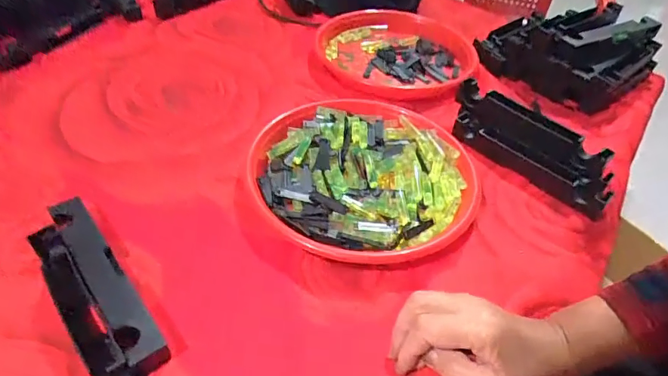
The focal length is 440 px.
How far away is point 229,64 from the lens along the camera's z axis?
2.130 feet

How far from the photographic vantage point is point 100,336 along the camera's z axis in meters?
0.339

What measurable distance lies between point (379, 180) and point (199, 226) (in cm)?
20.2

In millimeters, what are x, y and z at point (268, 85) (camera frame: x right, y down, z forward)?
(-91, -142, 616)

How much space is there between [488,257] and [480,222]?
45 mm

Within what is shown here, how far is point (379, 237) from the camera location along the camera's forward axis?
0.439 metres

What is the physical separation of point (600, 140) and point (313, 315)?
48.1cm

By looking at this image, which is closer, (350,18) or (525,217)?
(525,217)

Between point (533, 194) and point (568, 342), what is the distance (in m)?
0.212

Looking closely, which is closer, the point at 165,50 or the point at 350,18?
the point at 165,50

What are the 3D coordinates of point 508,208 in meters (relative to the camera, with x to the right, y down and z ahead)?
(0.193, 0.023, 0.490)

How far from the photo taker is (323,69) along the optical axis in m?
0.639

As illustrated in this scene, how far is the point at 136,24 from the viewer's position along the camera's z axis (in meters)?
0.745

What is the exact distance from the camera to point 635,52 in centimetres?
68.2

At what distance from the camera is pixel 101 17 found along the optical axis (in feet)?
2.543

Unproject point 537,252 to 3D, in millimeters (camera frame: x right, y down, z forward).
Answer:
(209, 66, 455)

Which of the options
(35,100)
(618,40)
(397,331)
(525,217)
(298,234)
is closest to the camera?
(397,331)

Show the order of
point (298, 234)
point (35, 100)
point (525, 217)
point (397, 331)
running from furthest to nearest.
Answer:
point (35, 100), point (525, 217), point (298, 234), point (397, 331)

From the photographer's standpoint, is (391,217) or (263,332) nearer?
(263,332)

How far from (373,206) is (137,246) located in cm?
23.8

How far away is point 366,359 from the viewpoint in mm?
362

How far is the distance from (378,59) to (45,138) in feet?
1.565

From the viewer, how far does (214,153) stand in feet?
1.720
